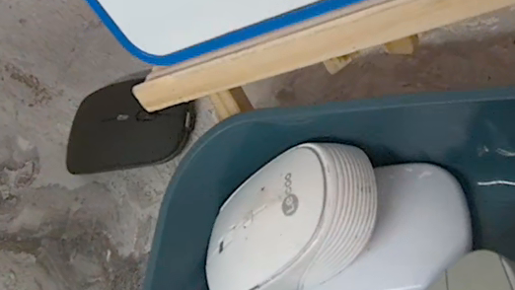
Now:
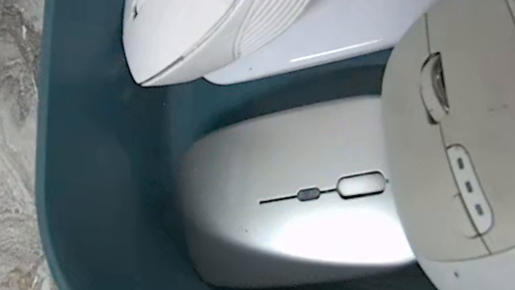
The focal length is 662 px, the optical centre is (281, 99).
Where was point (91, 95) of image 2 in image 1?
out of view
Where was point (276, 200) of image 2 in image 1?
out of view
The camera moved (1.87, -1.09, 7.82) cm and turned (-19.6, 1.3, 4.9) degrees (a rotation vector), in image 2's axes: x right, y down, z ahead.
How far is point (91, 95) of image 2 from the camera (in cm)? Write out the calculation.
In image 1: out of view, so can't triangulate
Depth ≈ 25.5 cm
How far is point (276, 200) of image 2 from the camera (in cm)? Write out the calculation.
In image 1: out of view, so can't triangulate
Depth ≈ 23.2 cm
